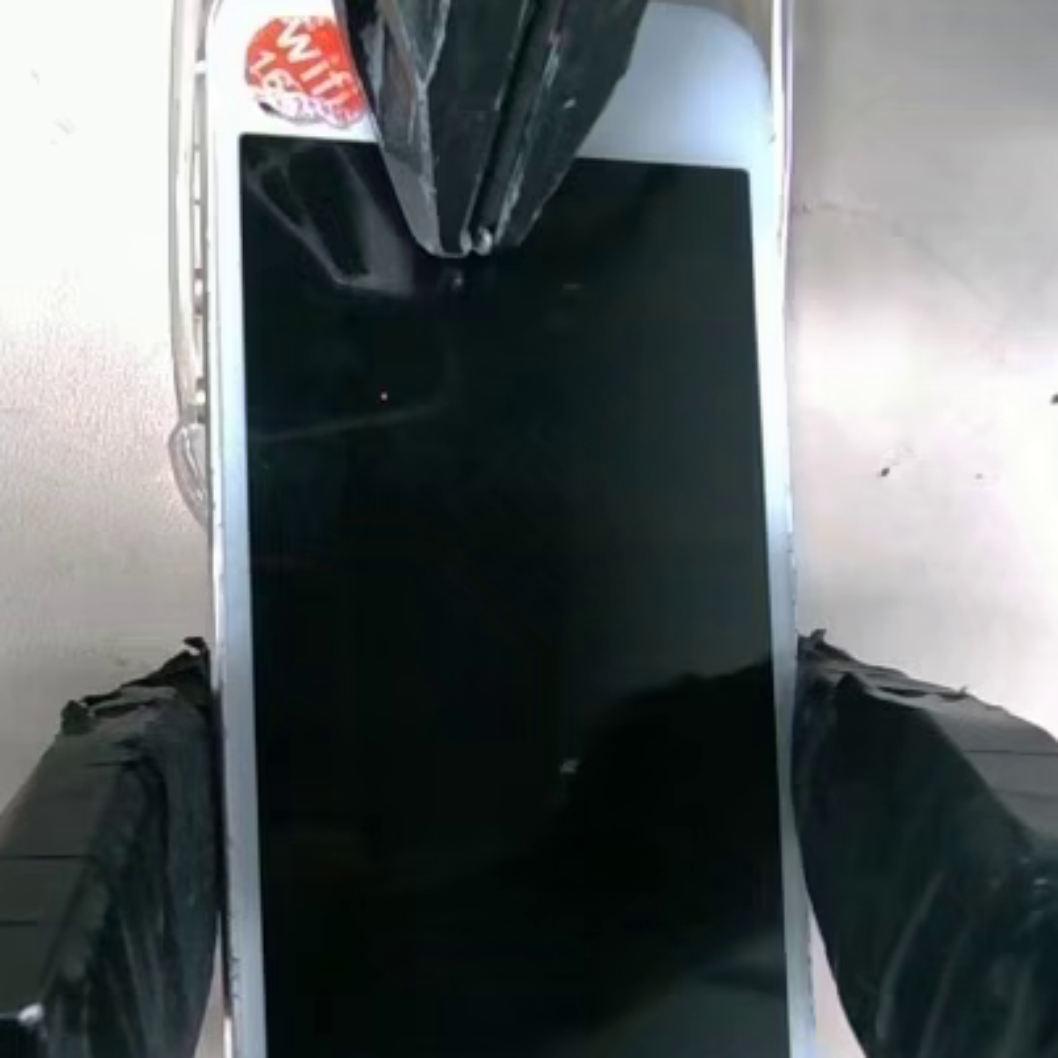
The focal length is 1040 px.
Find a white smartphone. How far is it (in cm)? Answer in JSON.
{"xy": [525, 1011], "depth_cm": 9.1}
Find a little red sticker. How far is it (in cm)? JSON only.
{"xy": [301, 77], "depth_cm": 9.1}
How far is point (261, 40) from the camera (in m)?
0.091
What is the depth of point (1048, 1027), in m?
0.061
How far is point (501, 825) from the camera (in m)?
0.092
